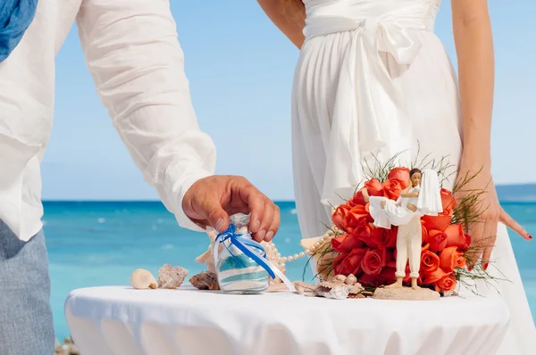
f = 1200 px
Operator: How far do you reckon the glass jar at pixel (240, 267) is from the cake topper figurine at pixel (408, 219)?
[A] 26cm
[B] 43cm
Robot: [A] 26cm
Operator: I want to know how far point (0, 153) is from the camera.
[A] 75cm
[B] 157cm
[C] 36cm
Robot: [B] 157cm
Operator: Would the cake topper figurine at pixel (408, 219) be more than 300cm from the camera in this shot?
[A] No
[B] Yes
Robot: [A] No
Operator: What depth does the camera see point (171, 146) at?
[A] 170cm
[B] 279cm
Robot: [A] 170cm
